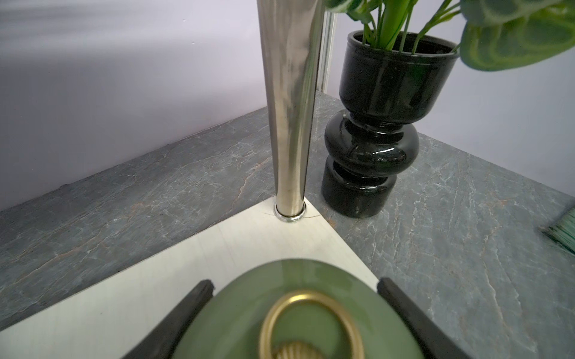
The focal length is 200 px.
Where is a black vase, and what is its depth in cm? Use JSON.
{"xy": [392, 83], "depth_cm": 16.3}
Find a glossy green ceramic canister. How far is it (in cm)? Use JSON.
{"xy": [298, 304], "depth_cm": 6.1}
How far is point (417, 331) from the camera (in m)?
0.061
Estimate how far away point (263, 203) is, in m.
0.193
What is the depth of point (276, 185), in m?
0.168
